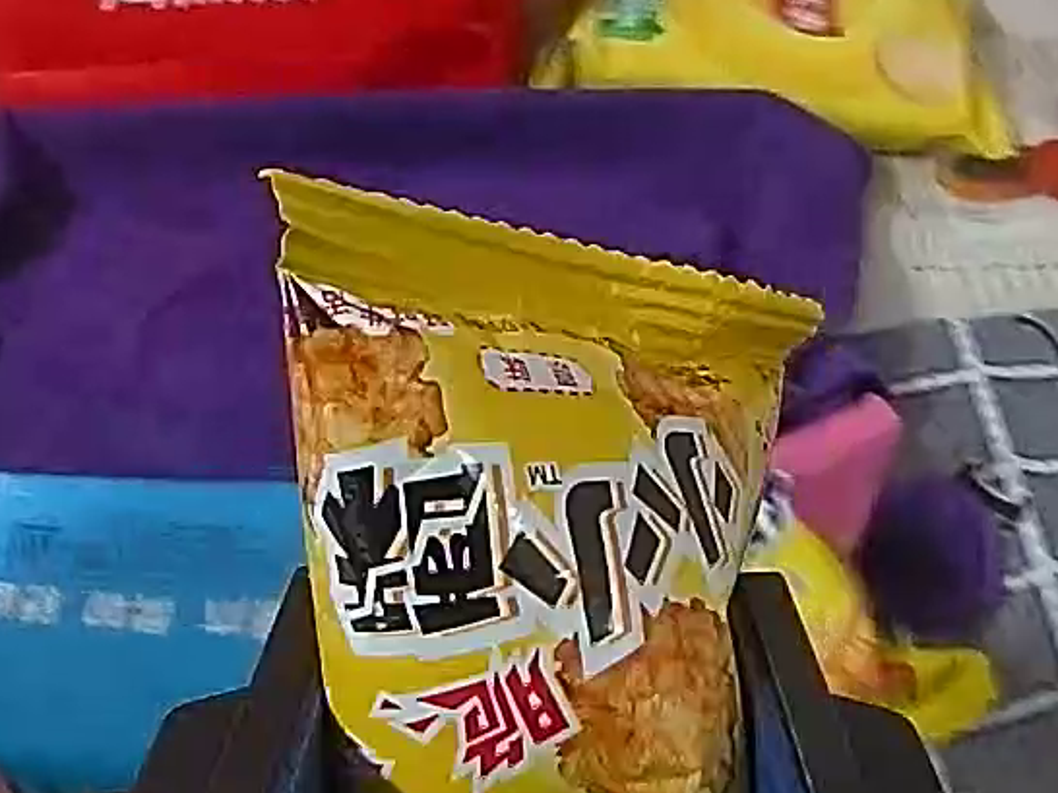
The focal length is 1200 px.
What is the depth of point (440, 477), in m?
0.09
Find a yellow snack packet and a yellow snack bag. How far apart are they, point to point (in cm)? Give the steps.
Yellow snack packet: pixel (531, 429), depth ≈ 9.5 cm
Yellow snack bag: pixel (865, 43), depth ≈ 46.1 cm
Gap in the image plane ≈ 17.3 cm
Depth gap = 46.1 − 9.5 = 36.6 cm
Distance = √(gap in the image plane² + depth gap²) = √(17.3² + 36.6²) = 40.5 cm
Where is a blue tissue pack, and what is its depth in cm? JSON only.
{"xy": [35, 621], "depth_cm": 24.4}
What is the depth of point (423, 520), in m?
0.09
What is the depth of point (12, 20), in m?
0.45
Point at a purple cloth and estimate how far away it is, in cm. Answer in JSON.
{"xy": [101, 287], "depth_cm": 42.4}
